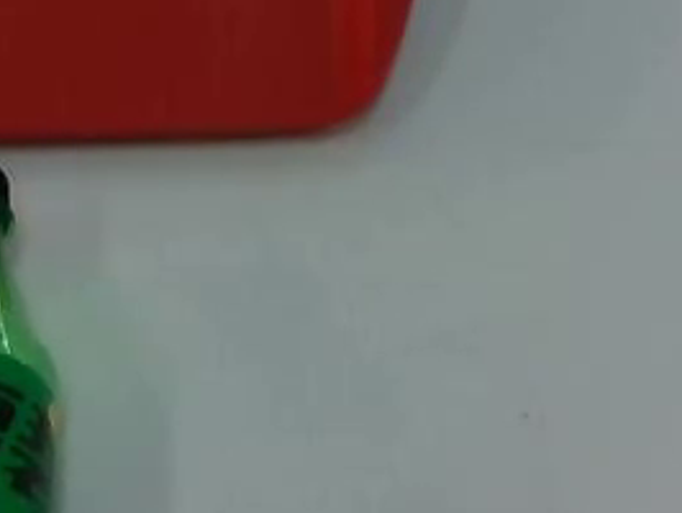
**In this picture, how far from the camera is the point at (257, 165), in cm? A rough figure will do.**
53 centimetres

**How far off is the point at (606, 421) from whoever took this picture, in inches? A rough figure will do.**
18 inches

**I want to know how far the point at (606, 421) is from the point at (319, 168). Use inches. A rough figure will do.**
5 inches

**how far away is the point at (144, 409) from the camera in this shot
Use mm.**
460 millimetres

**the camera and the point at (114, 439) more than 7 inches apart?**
yes

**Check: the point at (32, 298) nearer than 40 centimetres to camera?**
no

